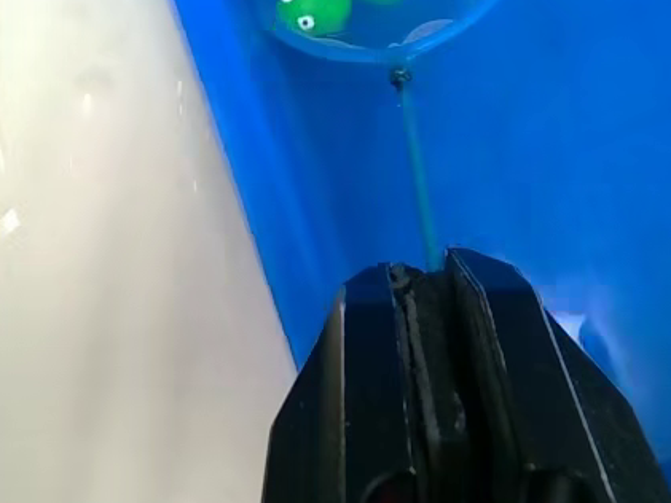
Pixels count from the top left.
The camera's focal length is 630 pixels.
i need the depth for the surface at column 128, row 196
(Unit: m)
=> 0.203 metres
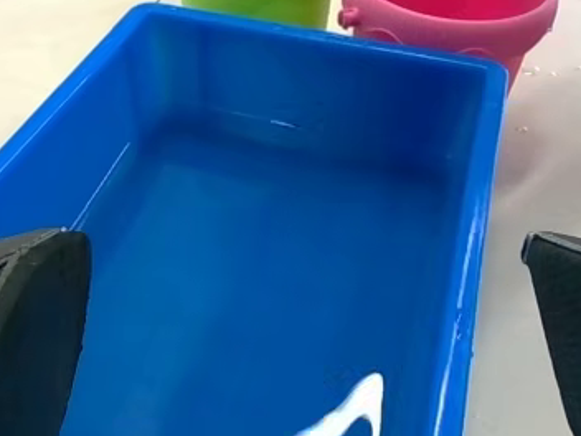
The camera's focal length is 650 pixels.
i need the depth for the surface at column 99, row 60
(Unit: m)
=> 0.316 metres
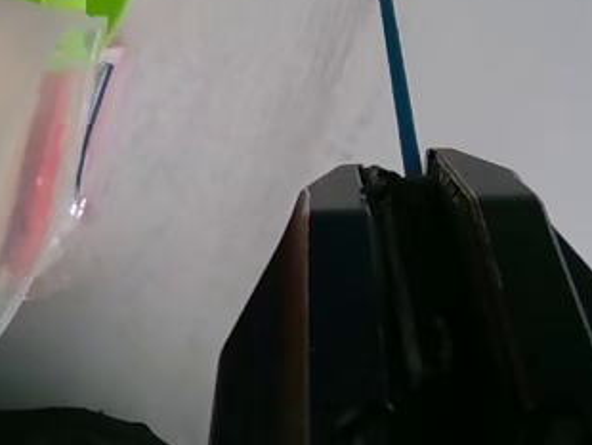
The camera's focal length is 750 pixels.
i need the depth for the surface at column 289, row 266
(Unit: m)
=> 0.069 metres
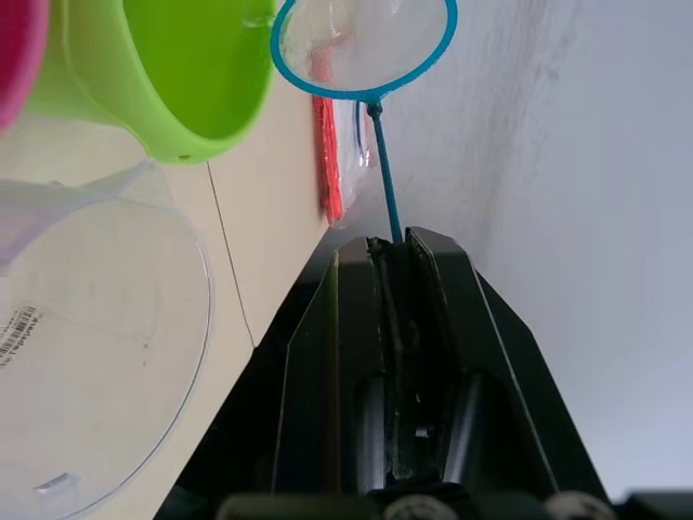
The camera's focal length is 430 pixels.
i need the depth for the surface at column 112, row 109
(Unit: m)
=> 0.150 metres
